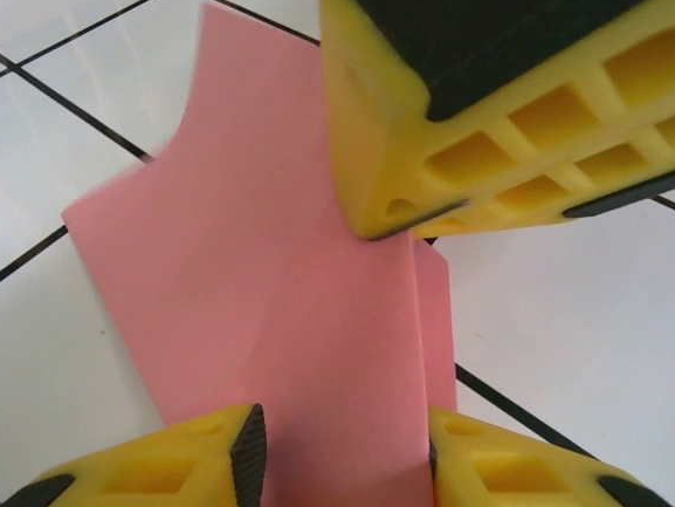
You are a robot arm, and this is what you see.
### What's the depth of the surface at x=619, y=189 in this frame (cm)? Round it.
~7 centimeters

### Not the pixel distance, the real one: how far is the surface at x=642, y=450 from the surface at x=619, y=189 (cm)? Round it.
~8 centimeters

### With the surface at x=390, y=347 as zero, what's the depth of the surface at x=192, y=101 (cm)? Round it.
~10 centimeters

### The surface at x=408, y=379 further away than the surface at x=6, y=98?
No

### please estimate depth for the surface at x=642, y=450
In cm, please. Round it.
~12 centimeters

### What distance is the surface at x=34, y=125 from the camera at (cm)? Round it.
~19 centimeters

